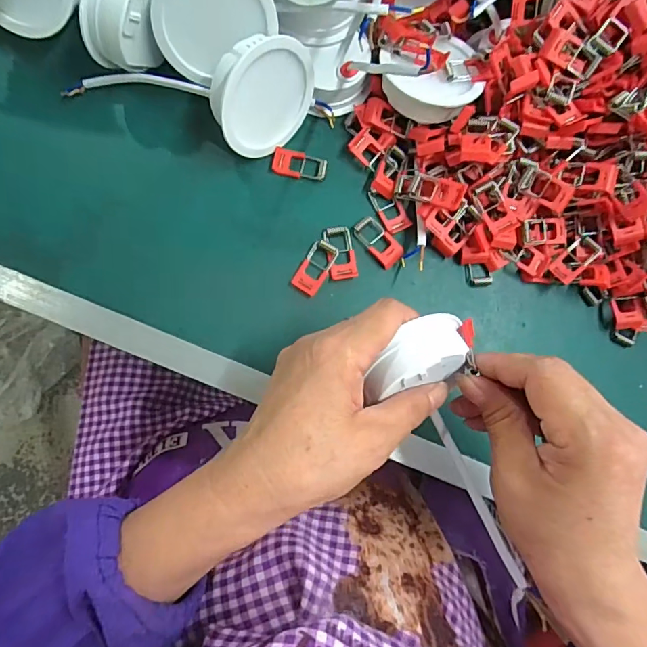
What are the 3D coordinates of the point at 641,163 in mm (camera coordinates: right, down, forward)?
(204, -103, 296)

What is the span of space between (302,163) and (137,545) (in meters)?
0.249

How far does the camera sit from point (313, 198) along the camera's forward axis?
0.320m

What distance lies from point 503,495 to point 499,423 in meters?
0.034

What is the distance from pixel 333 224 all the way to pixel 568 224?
6.59 inches

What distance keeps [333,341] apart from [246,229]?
13.1 centimetres

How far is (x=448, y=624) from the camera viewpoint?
28.4 cm

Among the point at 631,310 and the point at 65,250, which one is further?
the point at 631,310

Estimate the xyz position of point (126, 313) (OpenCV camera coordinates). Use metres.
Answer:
(-0.125, -0.007, 0.294)

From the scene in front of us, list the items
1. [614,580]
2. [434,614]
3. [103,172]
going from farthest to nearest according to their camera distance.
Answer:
[103,172] → [434,614] → [614,580]

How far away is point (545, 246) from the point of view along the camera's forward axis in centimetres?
32.2

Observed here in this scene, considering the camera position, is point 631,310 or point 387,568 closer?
point 387,568

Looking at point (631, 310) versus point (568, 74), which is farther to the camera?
point (631, 310)

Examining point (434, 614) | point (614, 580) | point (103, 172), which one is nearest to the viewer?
point (614, 580)

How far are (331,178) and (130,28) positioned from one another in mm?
146

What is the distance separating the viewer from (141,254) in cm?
30.2

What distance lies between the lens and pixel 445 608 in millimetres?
289

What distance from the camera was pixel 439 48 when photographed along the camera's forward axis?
1.041ft

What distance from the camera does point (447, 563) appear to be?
1.046ft

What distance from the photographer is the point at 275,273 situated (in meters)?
0.306

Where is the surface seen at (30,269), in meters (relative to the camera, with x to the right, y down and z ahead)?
(-0.185, -0.034, 0.291)

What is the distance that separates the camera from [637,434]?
0.196m

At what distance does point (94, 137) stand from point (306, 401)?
0.238 meters
